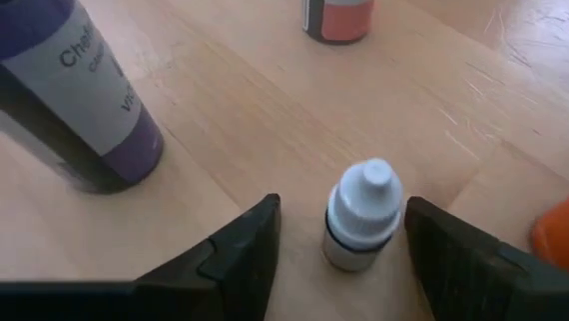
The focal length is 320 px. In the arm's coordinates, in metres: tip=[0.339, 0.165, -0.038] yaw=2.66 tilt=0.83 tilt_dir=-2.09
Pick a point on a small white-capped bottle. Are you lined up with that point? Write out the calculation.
Small white-capped bottle: pixel (364, 209)
Going straight down, the gripper lands at: (349, 210)
Offset right in the image ≈ -0.002 m
Offset up in the image ≈ -0.010 m
Image right, in the arm's axes = (cos(yaw), sin(yaw)) = (cos(2.66), sin(2.66)) = (-0.886, 0.463)
Image up, in the arm's axes = (-sin(yaw), cos(yaw)) = (-0.463, -0.886)
Move = offset right · image right + offset up · image up = -0.002 · (-0.886, 0.463) + (-0.010) · (-0.463, -0.886) = (0.006, 0.008) m
New position = tip + move = (0.339, 0.165) + (0.006, 0.008) = (0.345, 0.173) m
Distance to move = √(0.006² + 0.008²) = 0.010 m
Lined up (within 0.02 m)? 0.010 < 0.02, so yes
